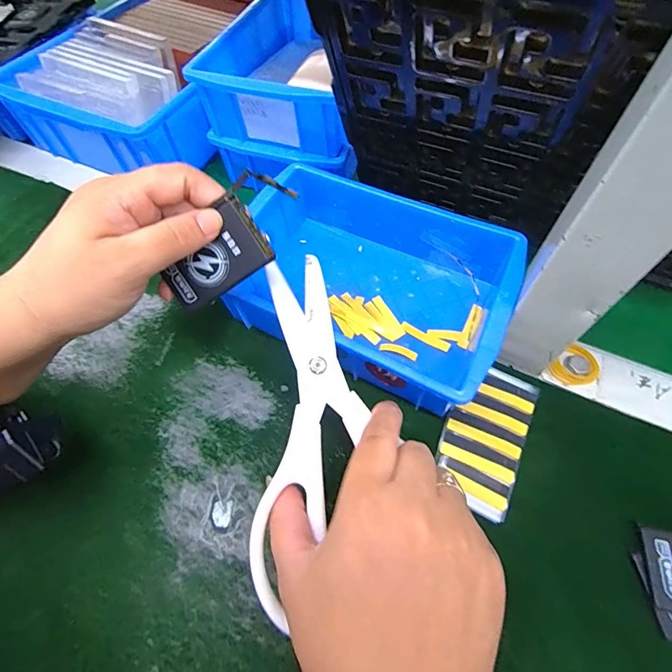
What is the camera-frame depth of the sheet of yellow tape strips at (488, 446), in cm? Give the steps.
Edge pixels: (512, 376), (472, 510)
Real size across the view ~ 9.4 cm
Size in pixels = sqrt((512 - 472)**2 + (510 - 376)**2) = 140 px
Focal length ~ 410 px
Depth = focal length * real size / size in pixels = 410 * 9.4 / 140 = 27.5 cm
